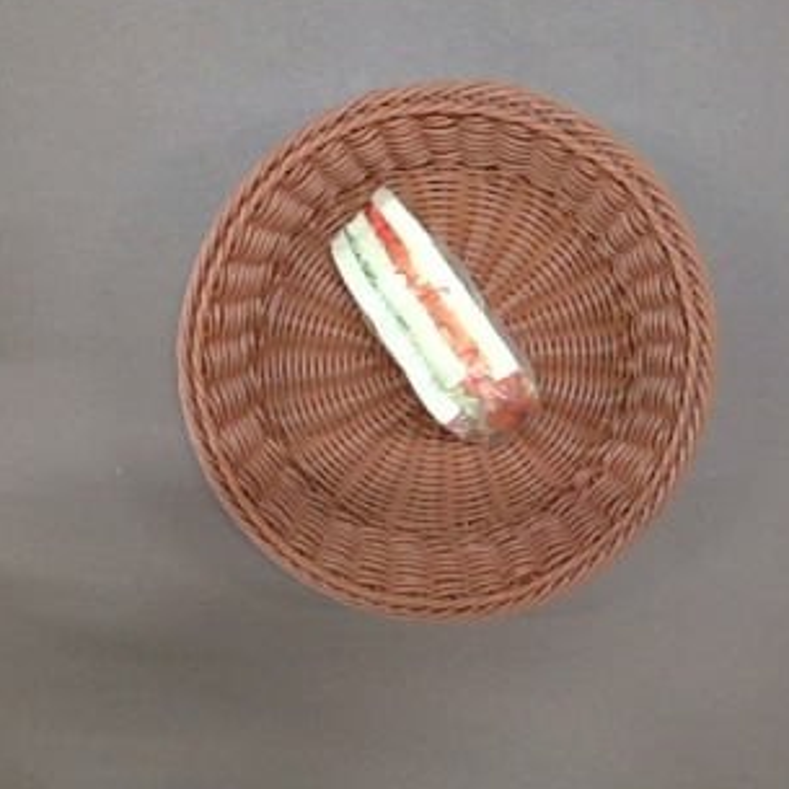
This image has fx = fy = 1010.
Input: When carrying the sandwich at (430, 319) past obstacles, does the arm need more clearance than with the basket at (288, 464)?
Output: no
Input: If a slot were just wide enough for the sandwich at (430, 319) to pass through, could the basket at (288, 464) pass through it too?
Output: no
